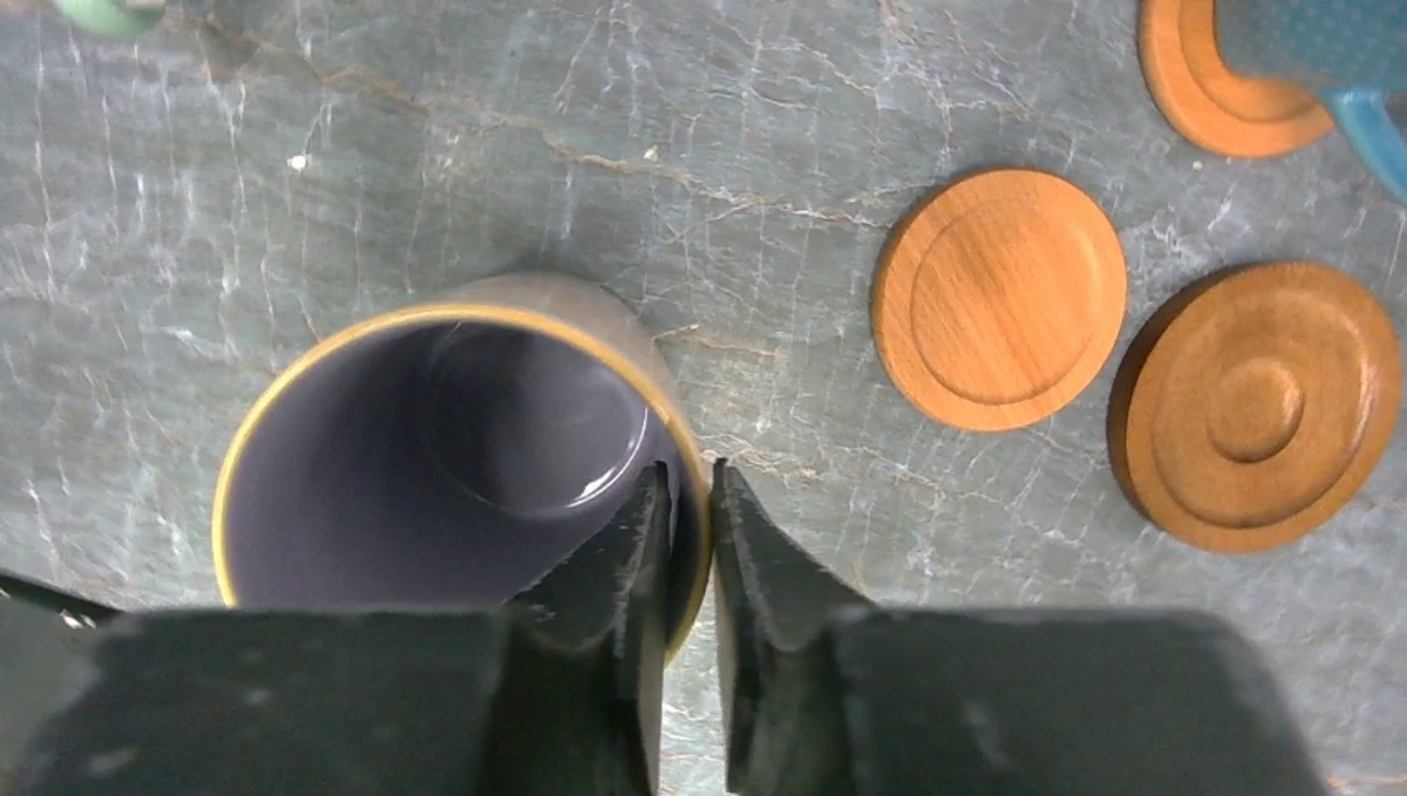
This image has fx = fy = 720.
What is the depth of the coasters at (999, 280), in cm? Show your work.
Real span ≈ 8.8 cm
Edge pixels: (999, 169), (999, 430)
Span in the image = 430 − 169 = 261 px
Depth = focal length × real span ÷ span in the image = 720 × 8.8 ÷ 261 = 24.3 cm
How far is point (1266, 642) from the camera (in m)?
0.30
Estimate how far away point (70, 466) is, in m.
0.22
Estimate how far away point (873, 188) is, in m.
0.24
